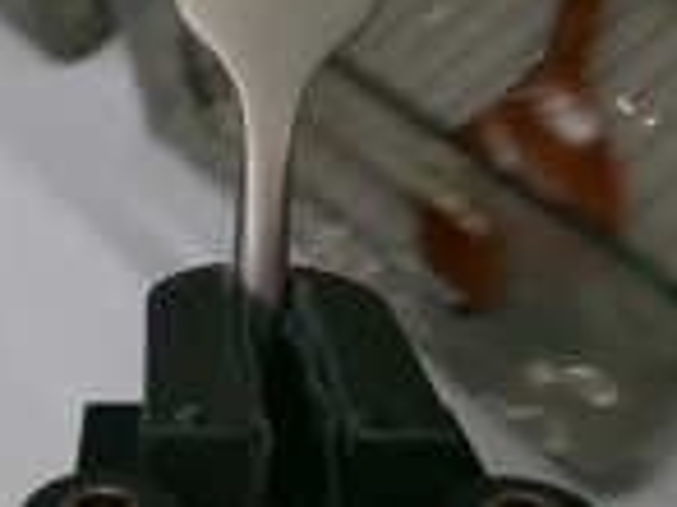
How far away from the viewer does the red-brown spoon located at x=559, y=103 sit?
around 24.3cm
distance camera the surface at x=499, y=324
around 19.1cm
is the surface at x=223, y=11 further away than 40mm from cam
yes
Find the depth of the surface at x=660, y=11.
around 28.0cm
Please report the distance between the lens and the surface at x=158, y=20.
around 21.1cm
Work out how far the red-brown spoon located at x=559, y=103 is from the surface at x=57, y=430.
around 13.7cm
